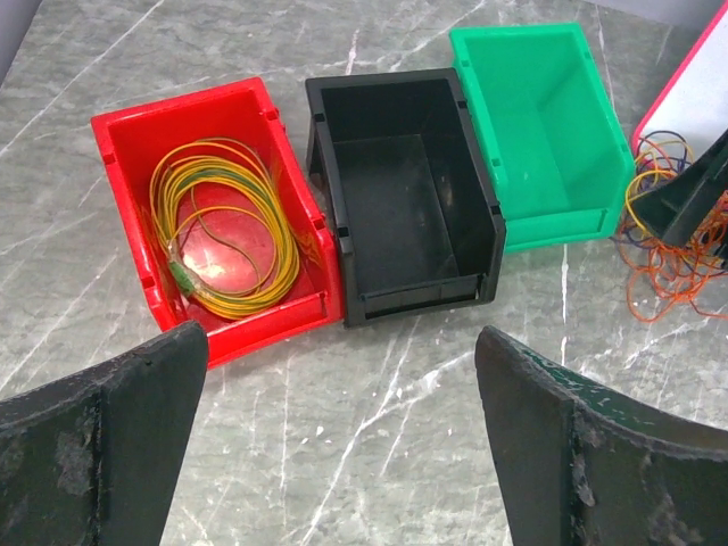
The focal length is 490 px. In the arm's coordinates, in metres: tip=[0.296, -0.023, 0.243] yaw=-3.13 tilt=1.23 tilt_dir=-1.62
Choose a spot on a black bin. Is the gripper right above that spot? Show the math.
Black bin: at (395, 159)
Spot straight below the gripper: (295, 402)
Error right in the picture ≈ 0.076 m
Error up in the picture ≈ 0.212 m
Picture right, in the arm's axes = (cos(yaw), sin(yaw)) = (cos(-3.13), sin(-3.13)) = (-1.000, -0.012)
Picture up, in the arm's axes = (-sin(yaw), cos(yaw)) = (0.012, -1.000)
Move = error right × picture right + error up × picture up = 0.076 × (-1.000, -0.012) + 0.212 × (0.012, -1.000) = (-0.073, -0.213) m
Goal = tip + move = (0.296, -0.023) + (-0.073, -0.213) = (0.223, -0.236) m
Length of the move = √((-0.073)² + (-0.213)²) = 0.225 m
Lined up (within 0.02 m)? 0.225 ≥ 0.02, so no
